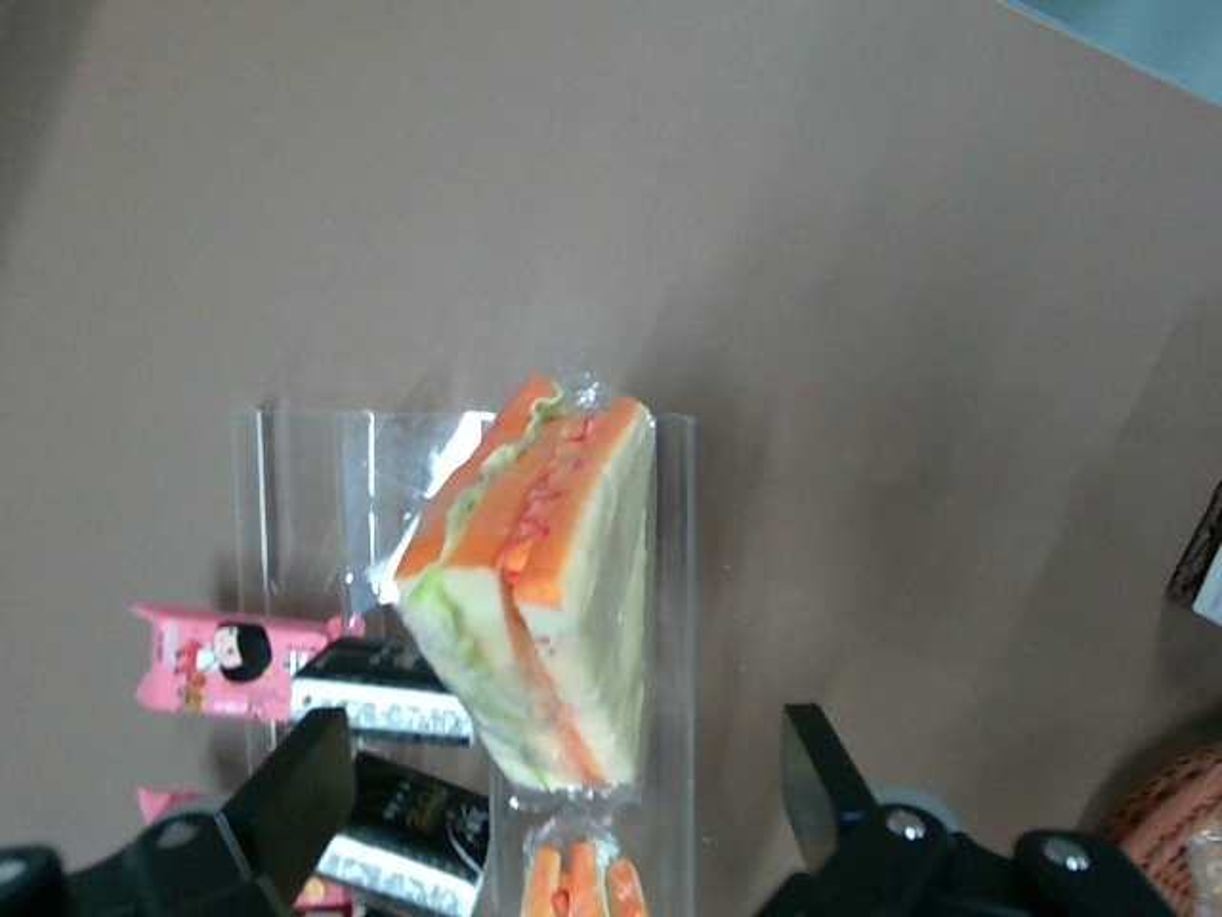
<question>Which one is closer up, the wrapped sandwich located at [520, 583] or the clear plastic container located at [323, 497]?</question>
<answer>The wrapped sandwich.</answer>
